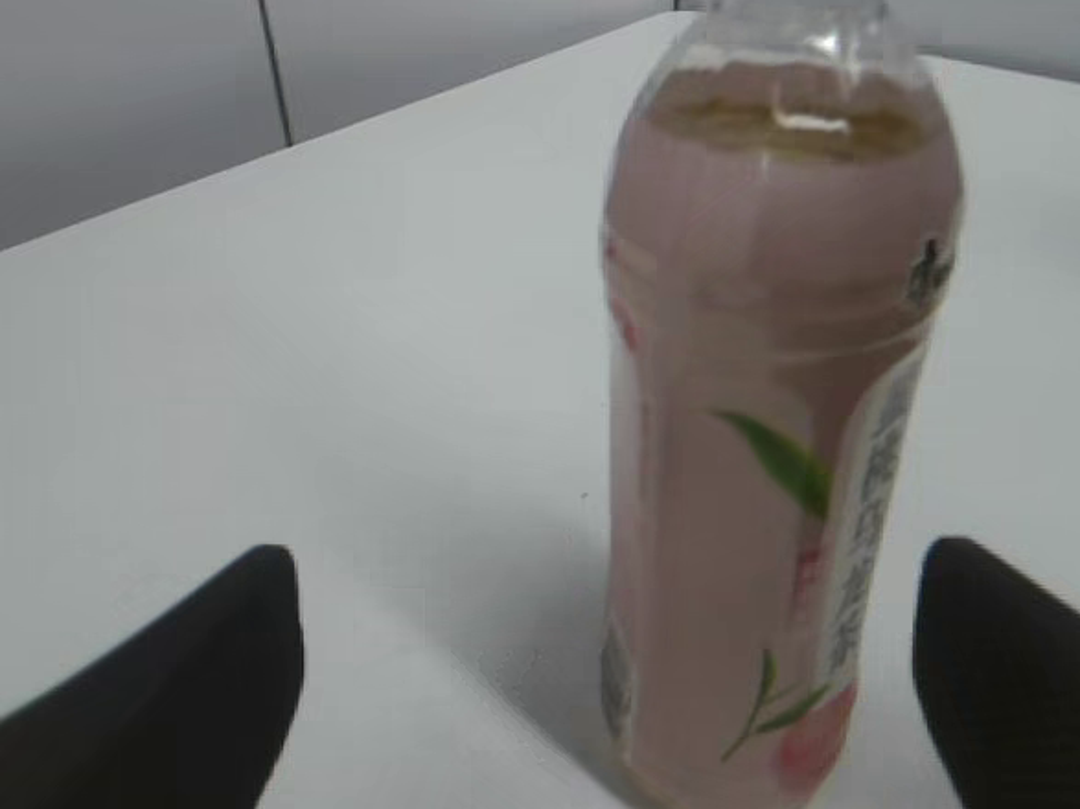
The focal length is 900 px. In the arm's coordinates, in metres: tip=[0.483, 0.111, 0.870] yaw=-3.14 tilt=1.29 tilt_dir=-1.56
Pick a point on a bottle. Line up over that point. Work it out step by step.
Bottle: at (781, 388)
Where the gripper would land: below the image
Gap right in the image ≈ 0.028 m
Gap up in the image ≈ 0.038 m
Image right, in the arm's axes = (cos(yaw), sin(yaw)) = (cos(-3.14), sin(-3.14)) = (-1.000, -0.002)
Image up, in the arm's axes = (-sin(yaw), cos(yaw)) = (0.002, -1.000)
Move = gap right * image right + gap up * image up = 0.028 * (-1.000, -0.002) + 0.038 * (0.002, -1.000) = (-0.028, -0.038) m
Target = tip + move = (0.483, 0.111) + (-0.028, -0.038) = (0.455, 0.073) m
Length of the move = sqrt((-0.028)^2 + (-0.038)^2) = 0.047 m
Lined up to begin with (within 0.02 m)? 0.047 >= 0.02, so no
